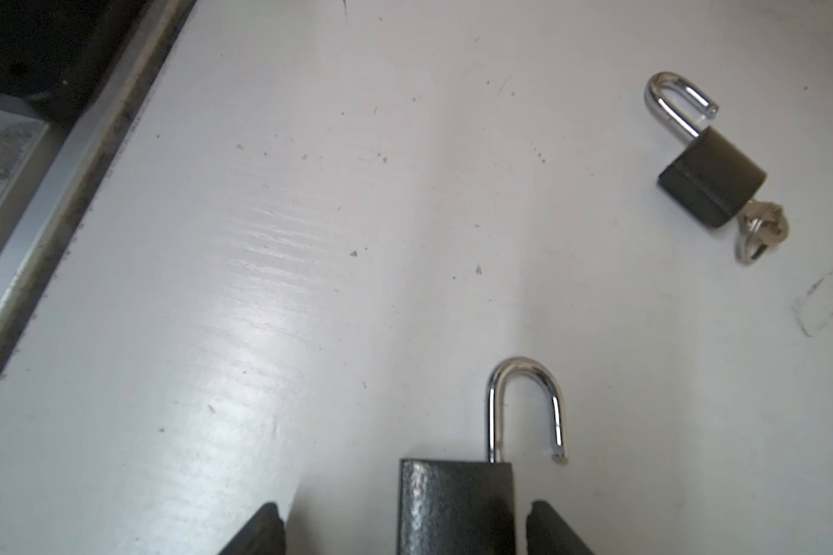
To reach the lock seen at x=713, y=179, the polished metal shackle seen at x=515, y=366 would have to move horizontally in the image, toward the right.
Direction to move the gripper sideways, away from the padlock seen at x=457, y=537: left.
The answer for where the lock seen at x=713, y=179 is vertically in the image relative to the polished metal shackle seen at x=515, y=366 is up.
